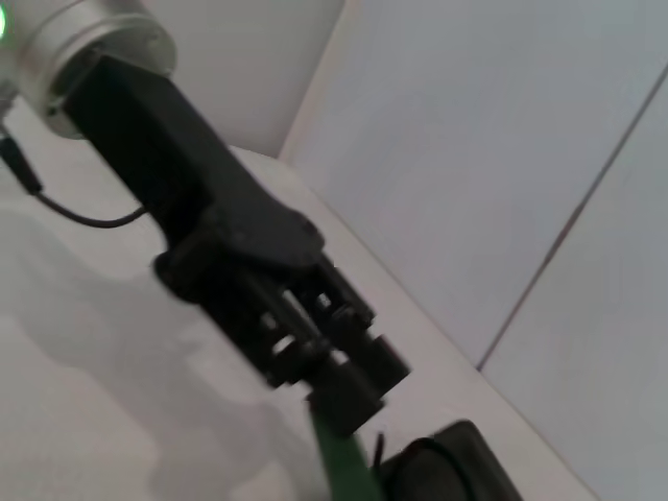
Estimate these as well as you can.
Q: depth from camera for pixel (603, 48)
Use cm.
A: approximately 43.2 centimetres
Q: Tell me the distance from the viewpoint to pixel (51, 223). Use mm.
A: approximately 373 millimetres
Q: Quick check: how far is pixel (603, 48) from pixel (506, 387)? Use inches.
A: approximately 9.6 inches
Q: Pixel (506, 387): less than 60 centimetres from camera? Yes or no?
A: yes
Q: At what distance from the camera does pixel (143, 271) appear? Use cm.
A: approximately 37.3 centimetres
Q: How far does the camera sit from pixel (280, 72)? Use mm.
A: approximately 632 millimetres
